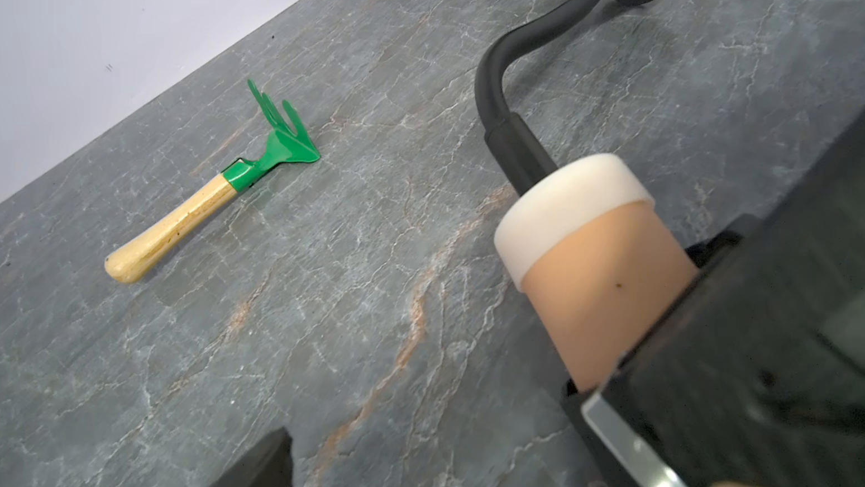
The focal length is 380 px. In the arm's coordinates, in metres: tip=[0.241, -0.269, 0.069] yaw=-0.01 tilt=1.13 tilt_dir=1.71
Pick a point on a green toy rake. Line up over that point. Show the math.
Green toy rake: pixel (290, 148)
Spot straight below the gripper: (492, 477)
Error right in the picture ~ -0.132 m
Error up in the picture ~ 0.197 m
Picture right, in the arm's axes = (cos(yaw), sin(yaw)) = (cos(-0.01), sin(-0.01)) = (1.000, -0.010)
Picture up, in the arm's axes = (-sin(yaw), cos(yaw)) = (0.010, 1.000)
Move = error right * picture right + error up * picture up = -0.132 * (1.000, -0.010) + 0.197 * (0.010, 1.000) = (-0.130, 0.198) m
New position = tip + move = (0.241, -0.269) + (-0.130, 0.198) = (0.111, -0.071) m
Distance to move = sqrt((-0.130)**2 + 0.198**2) = 0.237 m
Lined up to begin with (within 0.02 m)? 0.237 >= 0.02, so no
